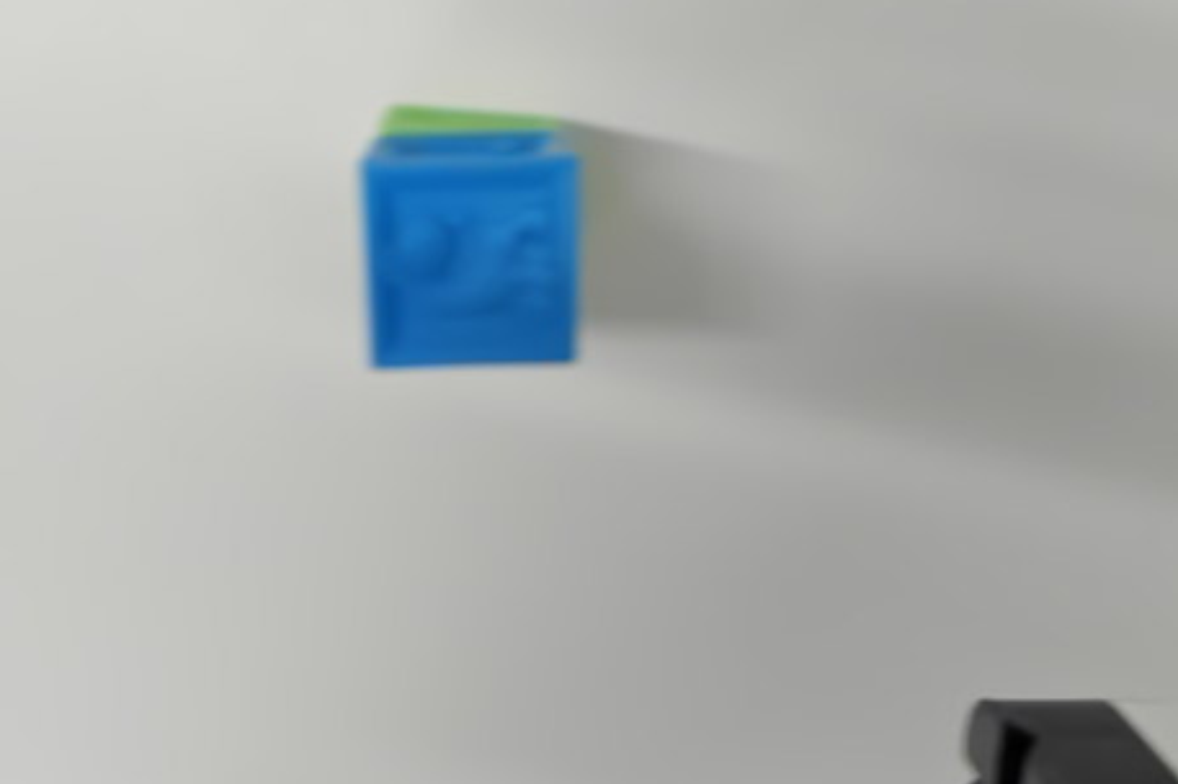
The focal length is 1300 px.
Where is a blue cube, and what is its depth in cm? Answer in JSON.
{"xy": [470, 212], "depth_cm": 32.3}
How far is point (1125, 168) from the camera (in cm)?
41.2
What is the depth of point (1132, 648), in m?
0.46
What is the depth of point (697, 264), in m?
0.42
